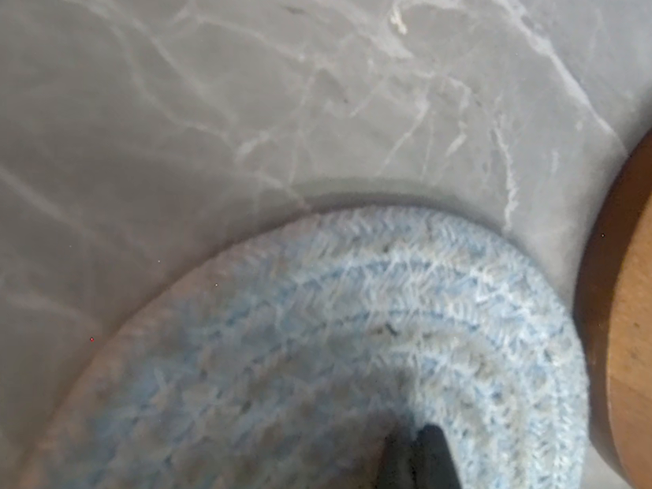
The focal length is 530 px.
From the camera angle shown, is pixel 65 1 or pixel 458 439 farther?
pixel 458 439

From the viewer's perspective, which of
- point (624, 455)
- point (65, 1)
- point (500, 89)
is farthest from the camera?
point (624, 455)

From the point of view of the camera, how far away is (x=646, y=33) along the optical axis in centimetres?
10.2

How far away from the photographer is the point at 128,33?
76 millimetres

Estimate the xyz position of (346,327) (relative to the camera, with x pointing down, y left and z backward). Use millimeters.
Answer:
(12, -4, -93)

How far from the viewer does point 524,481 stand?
115 millimetres

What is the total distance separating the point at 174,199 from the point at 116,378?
0.02 m

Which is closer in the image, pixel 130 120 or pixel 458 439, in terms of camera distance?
pixel 130 120

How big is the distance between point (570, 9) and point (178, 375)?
0.304 ft

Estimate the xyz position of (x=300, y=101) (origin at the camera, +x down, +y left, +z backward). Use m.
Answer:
(-0.022, 0.004, -0.086)

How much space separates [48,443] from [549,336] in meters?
0.09

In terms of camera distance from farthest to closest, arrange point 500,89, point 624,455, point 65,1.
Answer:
point 624,455 → point 500,89 → point 65,1

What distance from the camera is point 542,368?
4.28 inches

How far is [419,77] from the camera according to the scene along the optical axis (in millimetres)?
90

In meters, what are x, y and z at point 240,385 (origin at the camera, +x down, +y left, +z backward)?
(0.019, 0.012, -0.090)

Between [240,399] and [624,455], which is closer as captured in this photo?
[240,399]

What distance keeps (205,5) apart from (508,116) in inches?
2.26

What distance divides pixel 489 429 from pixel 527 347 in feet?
0.06

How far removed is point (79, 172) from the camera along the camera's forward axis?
0.08m

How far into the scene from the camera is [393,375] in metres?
0.10

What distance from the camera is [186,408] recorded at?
0.290ft

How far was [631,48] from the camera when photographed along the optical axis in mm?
102
